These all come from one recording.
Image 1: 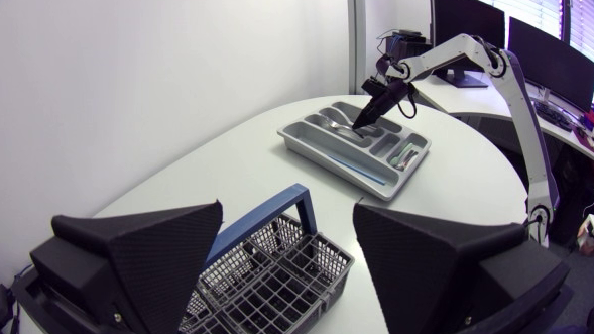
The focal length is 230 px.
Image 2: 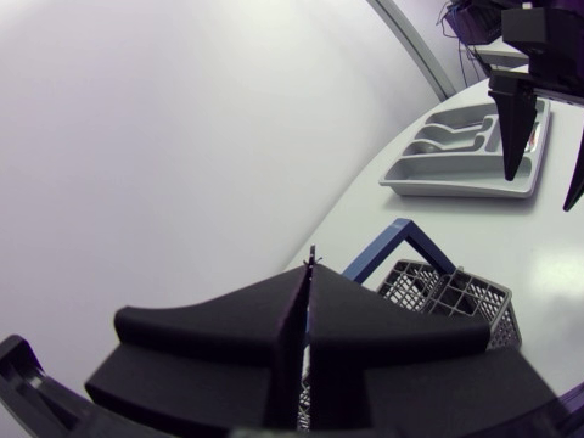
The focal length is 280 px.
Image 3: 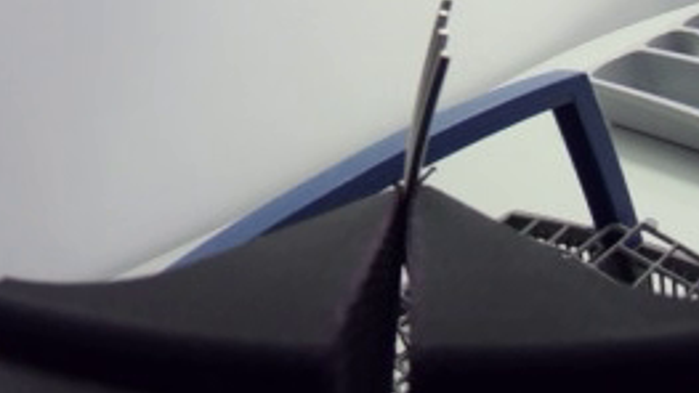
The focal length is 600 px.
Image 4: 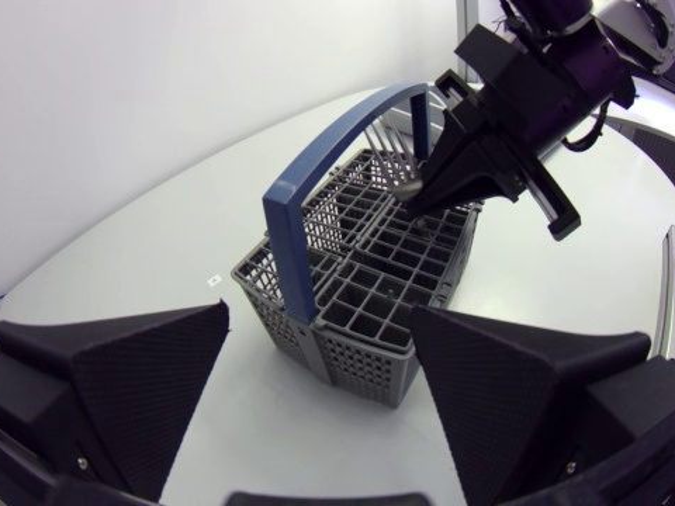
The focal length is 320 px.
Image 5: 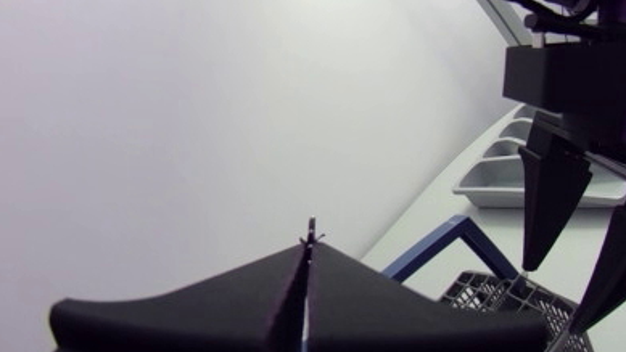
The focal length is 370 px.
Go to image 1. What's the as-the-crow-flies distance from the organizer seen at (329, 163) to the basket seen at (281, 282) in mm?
338 mm

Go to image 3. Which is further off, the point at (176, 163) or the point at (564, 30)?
the point at (564, 30)

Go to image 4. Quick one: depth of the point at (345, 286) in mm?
230 mm

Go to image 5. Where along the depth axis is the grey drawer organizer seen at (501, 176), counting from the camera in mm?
614 mm

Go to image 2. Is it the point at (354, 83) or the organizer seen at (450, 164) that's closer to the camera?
the organizer seen at (450, 164)

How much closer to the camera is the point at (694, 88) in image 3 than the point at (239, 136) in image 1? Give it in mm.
215 mm

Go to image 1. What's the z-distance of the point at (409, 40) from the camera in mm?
1074 mm

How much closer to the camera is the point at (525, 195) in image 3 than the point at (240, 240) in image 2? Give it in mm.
189 mm

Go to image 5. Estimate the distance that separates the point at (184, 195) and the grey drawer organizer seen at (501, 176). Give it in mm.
636 mm

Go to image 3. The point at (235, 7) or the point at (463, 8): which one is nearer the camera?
the point at (235, 7)

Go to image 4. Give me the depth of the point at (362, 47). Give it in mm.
833 mm

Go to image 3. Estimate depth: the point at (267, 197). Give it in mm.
779 mm

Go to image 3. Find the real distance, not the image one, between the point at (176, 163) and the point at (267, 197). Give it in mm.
125 mm

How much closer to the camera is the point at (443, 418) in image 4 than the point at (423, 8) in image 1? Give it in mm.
1318 mm

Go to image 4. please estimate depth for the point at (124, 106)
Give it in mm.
495 mm

